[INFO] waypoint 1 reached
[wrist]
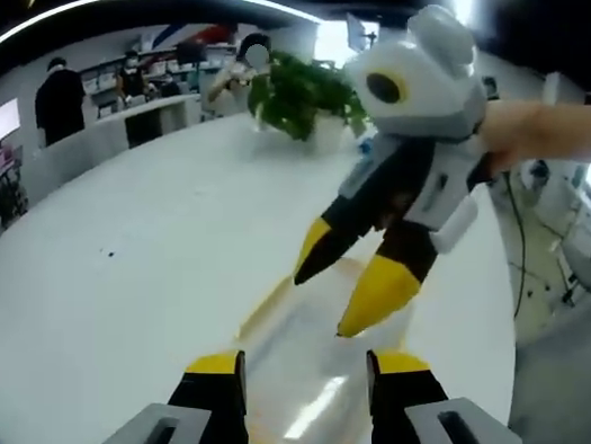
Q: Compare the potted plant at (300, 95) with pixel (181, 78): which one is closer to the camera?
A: The potted plant at (300, 95).
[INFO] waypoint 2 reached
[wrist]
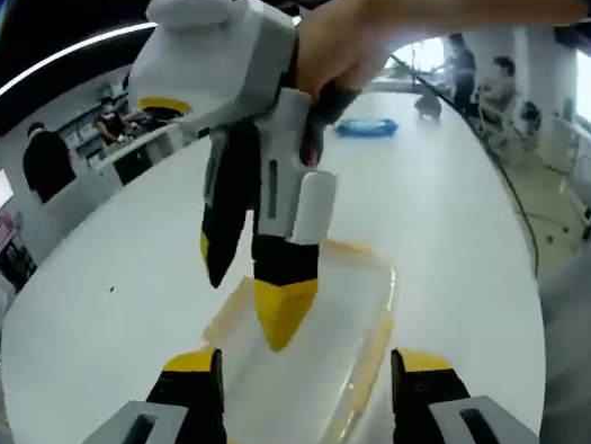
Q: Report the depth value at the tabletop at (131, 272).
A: 34 cm.
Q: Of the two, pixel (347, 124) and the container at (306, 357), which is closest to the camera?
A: The container at (306, 357).
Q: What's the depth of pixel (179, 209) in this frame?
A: 49 cm.
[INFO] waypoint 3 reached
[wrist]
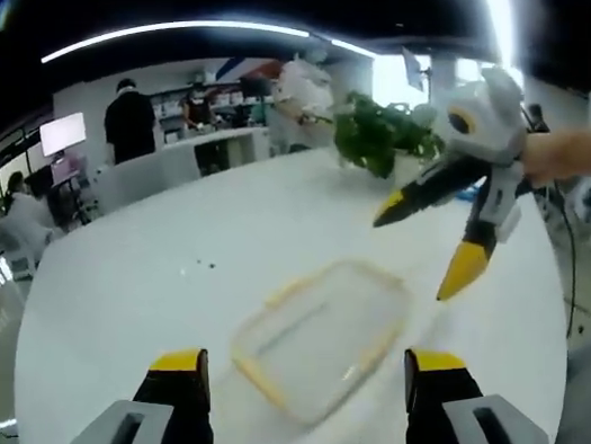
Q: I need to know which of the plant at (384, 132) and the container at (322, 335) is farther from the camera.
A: The plant.
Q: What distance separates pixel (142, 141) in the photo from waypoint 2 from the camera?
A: 248 cm.
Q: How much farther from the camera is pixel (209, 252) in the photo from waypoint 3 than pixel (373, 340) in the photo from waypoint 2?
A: 25 cm.
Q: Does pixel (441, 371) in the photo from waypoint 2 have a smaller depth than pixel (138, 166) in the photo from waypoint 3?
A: Yes.
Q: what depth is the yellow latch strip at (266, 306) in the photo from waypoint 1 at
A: 26 cm.
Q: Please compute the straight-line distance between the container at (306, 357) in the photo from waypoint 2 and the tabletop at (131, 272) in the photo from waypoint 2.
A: 34 cm.
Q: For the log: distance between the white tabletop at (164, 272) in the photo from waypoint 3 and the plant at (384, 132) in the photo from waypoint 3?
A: 62 cm.
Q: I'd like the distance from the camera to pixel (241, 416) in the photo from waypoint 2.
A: 15 cm.
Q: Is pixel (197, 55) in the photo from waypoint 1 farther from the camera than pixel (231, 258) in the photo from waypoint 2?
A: Yes.
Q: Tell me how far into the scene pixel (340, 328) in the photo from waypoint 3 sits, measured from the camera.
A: 27 cm.
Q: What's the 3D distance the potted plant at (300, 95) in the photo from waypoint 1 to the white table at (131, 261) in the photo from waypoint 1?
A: 51 cm.
